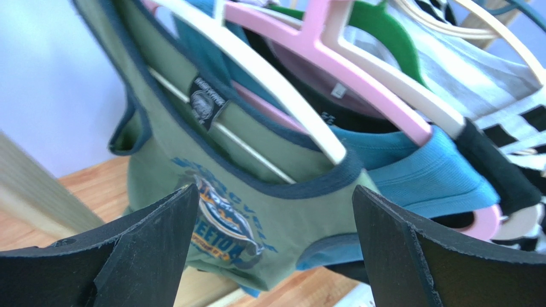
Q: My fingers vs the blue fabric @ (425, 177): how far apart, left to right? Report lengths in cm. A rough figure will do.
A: 12cm right
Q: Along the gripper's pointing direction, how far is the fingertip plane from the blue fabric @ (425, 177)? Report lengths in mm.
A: 51mm
